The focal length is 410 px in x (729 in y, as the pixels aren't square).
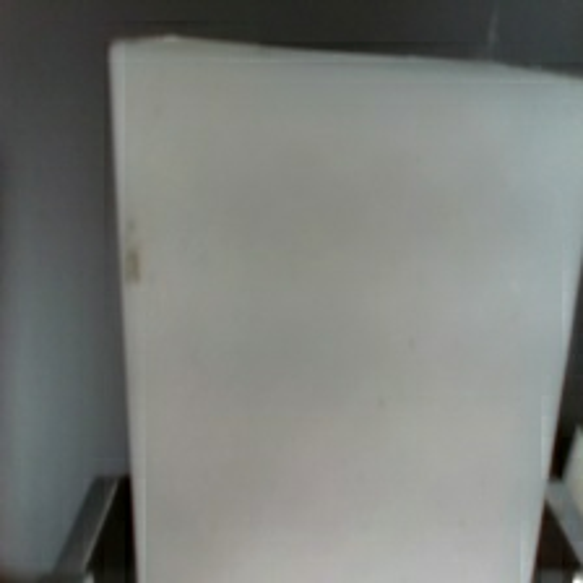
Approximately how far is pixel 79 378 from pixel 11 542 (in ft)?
0.27

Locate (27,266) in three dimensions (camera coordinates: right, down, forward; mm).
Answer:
(-140, -6, 215)

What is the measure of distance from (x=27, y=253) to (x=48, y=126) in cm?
4.1

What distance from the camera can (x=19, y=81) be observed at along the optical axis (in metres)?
0.20

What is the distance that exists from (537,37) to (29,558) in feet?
1.07

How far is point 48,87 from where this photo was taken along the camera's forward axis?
198 millimetres

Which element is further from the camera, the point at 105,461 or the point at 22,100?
the point at 105,461

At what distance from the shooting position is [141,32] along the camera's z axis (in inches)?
7.61

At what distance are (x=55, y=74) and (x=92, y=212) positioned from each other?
0.04m

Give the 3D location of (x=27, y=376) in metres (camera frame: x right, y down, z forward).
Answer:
(-0.148, 0.028, 0.227)

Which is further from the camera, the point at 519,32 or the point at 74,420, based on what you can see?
the point at 74,420

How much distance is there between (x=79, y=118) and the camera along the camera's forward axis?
20.1cm

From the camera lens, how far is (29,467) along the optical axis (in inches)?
9.39

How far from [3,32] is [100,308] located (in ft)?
0.28

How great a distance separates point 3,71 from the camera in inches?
7.72

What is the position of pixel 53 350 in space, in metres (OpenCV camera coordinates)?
(-0.132, 0.019, 0.224)

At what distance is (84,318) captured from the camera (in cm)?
22.1

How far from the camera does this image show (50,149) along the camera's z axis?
20.4cm

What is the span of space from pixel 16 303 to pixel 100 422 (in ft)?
0.18

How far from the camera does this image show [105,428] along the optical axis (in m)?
0.23
